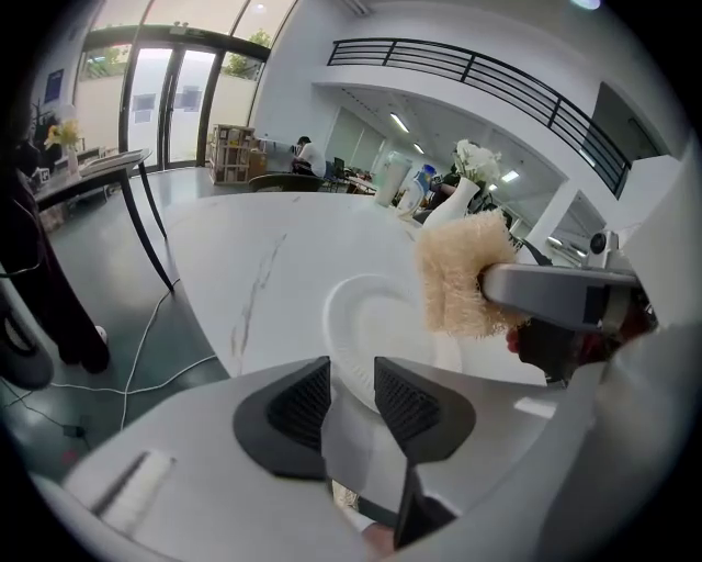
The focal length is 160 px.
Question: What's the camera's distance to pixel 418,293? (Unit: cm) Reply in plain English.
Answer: Pixel 418,293 sits 22.6 cm from the camera.

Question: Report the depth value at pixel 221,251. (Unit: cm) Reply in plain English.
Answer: Pixel 221,251 lies at roughly 14.9 cm from the camera.

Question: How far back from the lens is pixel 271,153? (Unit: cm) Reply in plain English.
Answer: The distance from the camera to pixel 271,153 is 289.2 cm.

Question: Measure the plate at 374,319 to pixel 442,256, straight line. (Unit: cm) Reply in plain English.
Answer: distance from the plate at 374,319 to pixel 442,256 is roughly 8.5 cm

